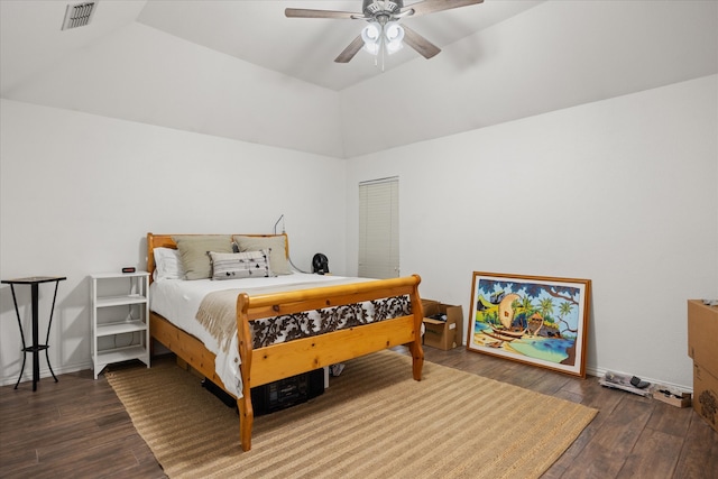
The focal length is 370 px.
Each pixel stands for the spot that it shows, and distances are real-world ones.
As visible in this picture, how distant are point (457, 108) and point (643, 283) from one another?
2292mm

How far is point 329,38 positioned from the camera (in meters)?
3.25

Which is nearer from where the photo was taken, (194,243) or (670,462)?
(670,462)

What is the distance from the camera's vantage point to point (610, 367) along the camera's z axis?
121 inches

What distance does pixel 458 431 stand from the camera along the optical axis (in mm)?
2242

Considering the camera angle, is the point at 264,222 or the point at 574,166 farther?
the point at 264,222

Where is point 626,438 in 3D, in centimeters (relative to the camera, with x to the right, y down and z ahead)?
(155, 115, 216)

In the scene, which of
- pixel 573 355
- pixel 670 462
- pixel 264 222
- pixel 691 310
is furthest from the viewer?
pixel 264 222

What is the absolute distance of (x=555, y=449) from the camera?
2.04 m

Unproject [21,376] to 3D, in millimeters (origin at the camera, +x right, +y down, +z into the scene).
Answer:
(-2773, 1126, 3055)

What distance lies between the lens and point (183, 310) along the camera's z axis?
281cm

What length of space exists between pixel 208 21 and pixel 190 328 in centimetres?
240

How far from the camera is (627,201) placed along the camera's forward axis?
2971mm

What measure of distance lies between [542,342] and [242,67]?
151 inches

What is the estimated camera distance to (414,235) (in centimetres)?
456

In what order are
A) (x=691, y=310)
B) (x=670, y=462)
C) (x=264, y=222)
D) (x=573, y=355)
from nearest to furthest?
(x=670, y=462) < (x=691, y=310) < (x=573, y=355) < (x=264, y=222)

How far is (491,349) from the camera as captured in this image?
3.63 meters

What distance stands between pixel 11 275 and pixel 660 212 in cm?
515

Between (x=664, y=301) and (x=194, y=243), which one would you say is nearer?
(x=664, y=301)

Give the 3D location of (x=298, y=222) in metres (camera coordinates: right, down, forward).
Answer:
(-0.80, -0.23, 4.98)

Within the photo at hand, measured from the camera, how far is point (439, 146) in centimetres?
429

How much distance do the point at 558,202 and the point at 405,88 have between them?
193 centimetres

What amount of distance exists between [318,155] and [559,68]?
3.09 meters
